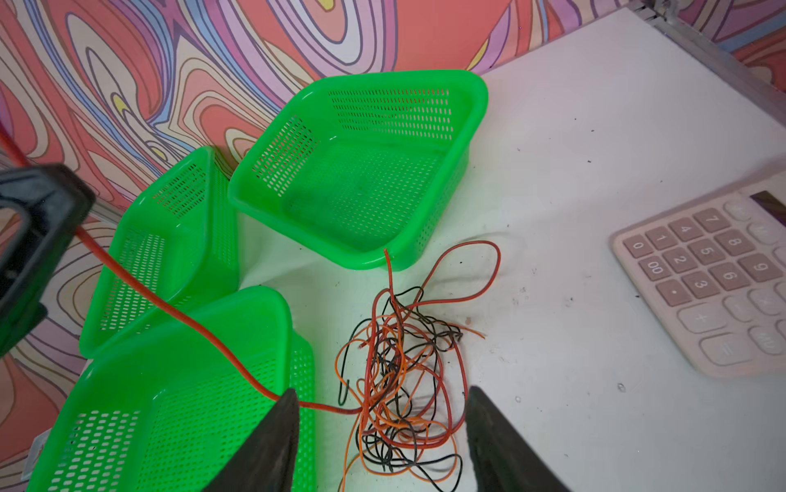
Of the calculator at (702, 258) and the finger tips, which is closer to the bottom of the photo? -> the finger tips
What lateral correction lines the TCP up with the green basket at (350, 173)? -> left: 42 mm
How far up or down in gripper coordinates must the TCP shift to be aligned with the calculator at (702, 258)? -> down: 21 mm
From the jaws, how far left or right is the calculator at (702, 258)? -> right: 264 mm
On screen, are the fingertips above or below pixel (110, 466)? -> above
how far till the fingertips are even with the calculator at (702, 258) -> roughly 128 mm
